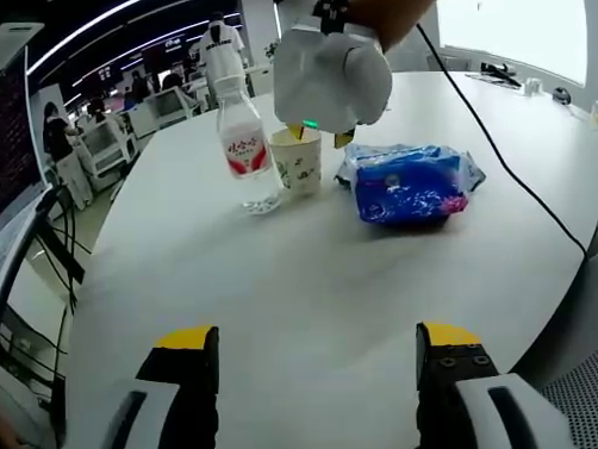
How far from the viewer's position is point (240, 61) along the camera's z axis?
2302 millimetres

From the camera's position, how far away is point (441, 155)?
26.9 centimetres

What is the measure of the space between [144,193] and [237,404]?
0.471 meters

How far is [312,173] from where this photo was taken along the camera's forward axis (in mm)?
318

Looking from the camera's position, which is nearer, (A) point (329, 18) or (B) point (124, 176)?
(A) point (329, 18)

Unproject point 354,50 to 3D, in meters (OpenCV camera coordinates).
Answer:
(0.028, -0.093, 0.109)

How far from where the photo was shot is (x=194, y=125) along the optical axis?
2.752 feet

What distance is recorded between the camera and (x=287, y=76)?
143mm

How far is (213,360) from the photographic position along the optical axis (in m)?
0.093

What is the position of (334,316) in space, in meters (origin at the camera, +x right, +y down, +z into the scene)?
(0.029, 0.078, 0.203)

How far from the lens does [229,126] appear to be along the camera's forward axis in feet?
0.830

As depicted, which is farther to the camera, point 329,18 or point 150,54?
point 150,54

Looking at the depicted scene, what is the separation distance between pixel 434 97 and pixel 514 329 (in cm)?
78.3

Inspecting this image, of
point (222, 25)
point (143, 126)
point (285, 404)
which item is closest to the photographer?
point (285, 404)

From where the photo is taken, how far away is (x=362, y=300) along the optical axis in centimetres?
20.9

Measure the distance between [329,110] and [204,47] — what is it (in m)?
2.848

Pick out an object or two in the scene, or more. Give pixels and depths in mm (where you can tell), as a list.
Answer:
- paper cup (298, 160): 300 mm
- blue tissue pack (410, 181): 265 mm
- large white meeting table (322, 291): 225 mm
- water bottle (244, 149)

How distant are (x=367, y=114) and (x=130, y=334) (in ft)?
1.012
